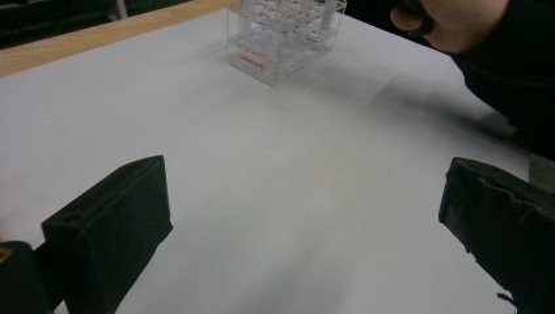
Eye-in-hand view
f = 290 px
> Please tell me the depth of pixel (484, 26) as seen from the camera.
Approximately 26.0 centimeters.
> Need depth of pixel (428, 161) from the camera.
Approximately 30.0 centimeters.
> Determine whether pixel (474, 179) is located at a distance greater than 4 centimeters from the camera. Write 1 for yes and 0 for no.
1
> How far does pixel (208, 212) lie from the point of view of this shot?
Approximately 22.5 centimeters.
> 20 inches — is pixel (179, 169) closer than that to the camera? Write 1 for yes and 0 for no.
1
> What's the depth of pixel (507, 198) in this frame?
Approximately 6.6 centimeters.
